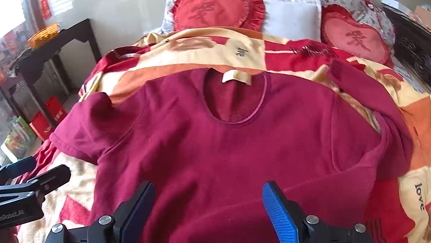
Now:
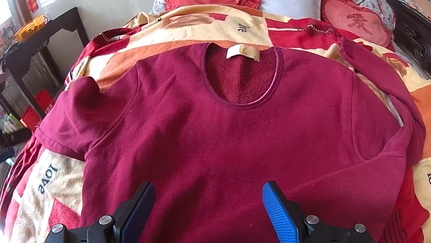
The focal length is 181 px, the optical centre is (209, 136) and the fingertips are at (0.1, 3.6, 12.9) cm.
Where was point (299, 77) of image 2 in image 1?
[284, 99]
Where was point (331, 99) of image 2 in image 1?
[312, 118]
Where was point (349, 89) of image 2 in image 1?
[329, 108]
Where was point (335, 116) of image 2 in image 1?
[315, 133]
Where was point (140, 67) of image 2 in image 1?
[148, 87]
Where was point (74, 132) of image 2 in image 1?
[89, 139]
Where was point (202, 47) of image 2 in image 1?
[202, 72]
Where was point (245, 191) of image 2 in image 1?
[230, 195]
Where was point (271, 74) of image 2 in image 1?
[259, 96]
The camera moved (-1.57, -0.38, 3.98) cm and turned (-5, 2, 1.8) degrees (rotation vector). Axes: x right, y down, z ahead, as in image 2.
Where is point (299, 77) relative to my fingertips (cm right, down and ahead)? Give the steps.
In image 1: (284, 99)
Lens distortion: too large to triangulate
Estimated depth ≈ 19.8 cm
Right of the camera ≈ 11.4 cm
Down from the camera ≈ -7.3 cm
From the fingertips = (right, down, depth) - fingertips = (11.4, -7.3, 19.8) - (0.1, 3.6, 12.9) = (11.3, -10.9, 6.9) cm
Between the fingers? no
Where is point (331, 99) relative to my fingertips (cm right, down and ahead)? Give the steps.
In image 1: (312, 118)
Lens distortion: too large to triangulate
Estimated depth ≈ 17.8 cm
Right of the camera ≈ 14.8 cm
Down from the camera ≈ -4.4 cm
From the fingertips = (right, down, depth) - fingertips = (14.8, -4.4, 17.8) - (0.1, 3.6, 12.9) = (14.7, -8.0, 4.9) cm
Between the fingers? no
